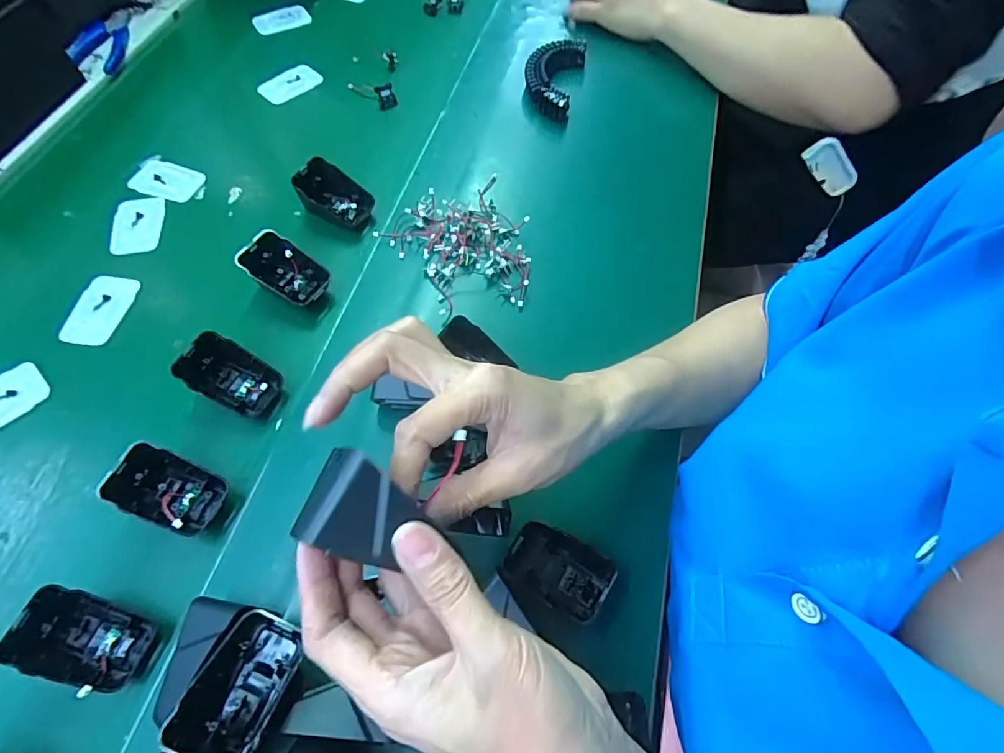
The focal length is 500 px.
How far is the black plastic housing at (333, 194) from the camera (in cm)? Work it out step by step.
Edge pixels: (298, 170), (369, 224)
True size ≈ 8.4 cm
Size in pixels = sqrt((369 - 298)^2 + (224 - 170)^2) = 89 px
Depth = focal length * true size / size in pixels = 500 * 8.4 / 89 = 47.2 cm
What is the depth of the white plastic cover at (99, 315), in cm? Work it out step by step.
Edge pixels: (120, 277), (77, 345)
True size ≈ 7.0 cm
Size in pixels = sqrt((120 - 77)^2 + (345 - 277)^2) = 80 px
Depth = focal length * true size / size in pixels = 500 * 7.0 / 80 = 43.8 cm
